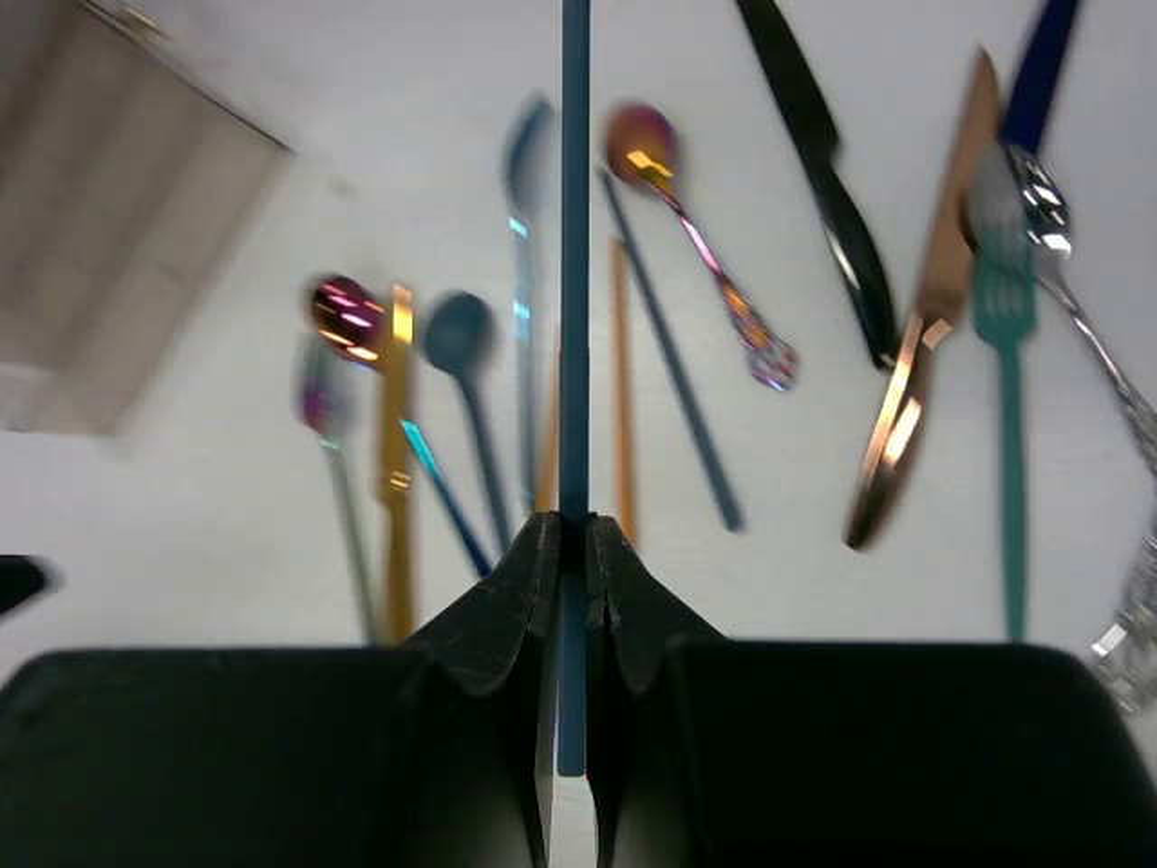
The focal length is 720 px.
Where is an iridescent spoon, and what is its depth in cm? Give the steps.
Location: (640, 136)
Endpoints: (618, 107), (771, 386)
Size in the image = √((771 − 618)² + (386 − 107)²) = 318 px
Physical size ≈ 15.4 cm
Depth = focal length × physical size ÷ size in the image = 720 × 15.4 ÷ 318 = 34.9 cm
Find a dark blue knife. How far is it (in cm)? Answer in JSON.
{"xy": [1025, 113], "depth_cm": 28.4}
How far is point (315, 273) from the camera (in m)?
0.410
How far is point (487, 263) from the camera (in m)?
0.371
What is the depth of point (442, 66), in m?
0.390
